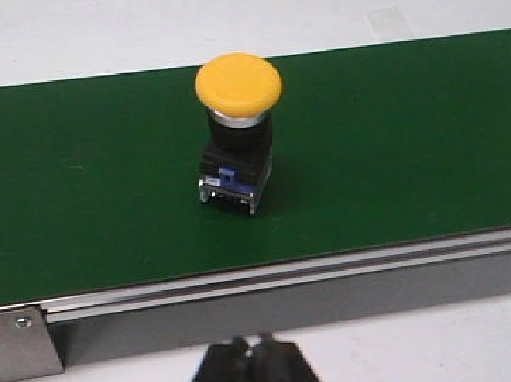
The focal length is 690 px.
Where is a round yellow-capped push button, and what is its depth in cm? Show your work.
Pixel: (239, 85)
Edge pixels: (195, 85), (281, 85)
Size in the image = 281 - 195 = 86 px
True size ~ 3.7 cm
Distance = focal length * true size / size in the image = 690 * 3.7 / 86 = 29.7 cm
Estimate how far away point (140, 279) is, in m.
0.328
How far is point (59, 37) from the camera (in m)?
0.537
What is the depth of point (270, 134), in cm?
33.0
